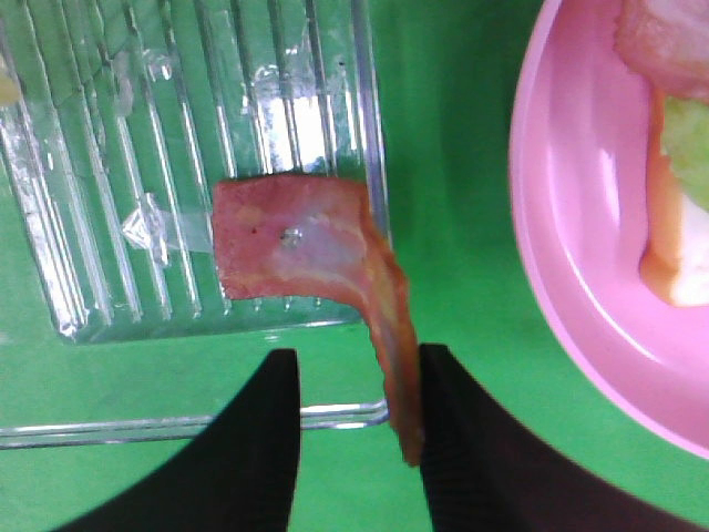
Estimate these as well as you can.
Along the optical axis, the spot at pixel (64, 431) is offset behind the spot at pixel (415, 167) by 3.9 centimetres.
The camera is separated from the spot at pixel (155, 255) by 19.1 centimetres.
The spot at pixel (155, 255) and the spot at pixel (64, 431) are 8.7 centimetres apart.
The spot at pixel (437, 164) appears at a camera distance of 17.8 centimetres.
